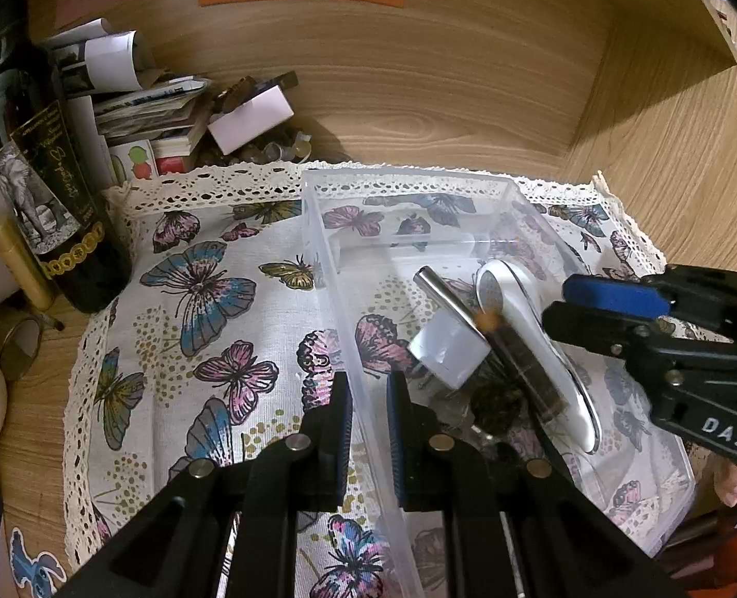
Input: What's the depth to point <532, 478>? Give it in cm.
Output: 6.0
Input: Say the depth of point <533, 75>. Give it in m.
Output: 0.306
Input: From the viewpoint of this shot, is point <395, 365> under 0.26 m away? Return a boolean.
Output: True
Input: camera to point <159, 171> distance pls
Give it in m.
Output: 0.204
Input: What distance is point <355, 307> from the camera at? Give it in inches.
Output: 8.5
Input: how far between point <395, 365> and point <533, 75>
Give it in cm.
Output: 41.8
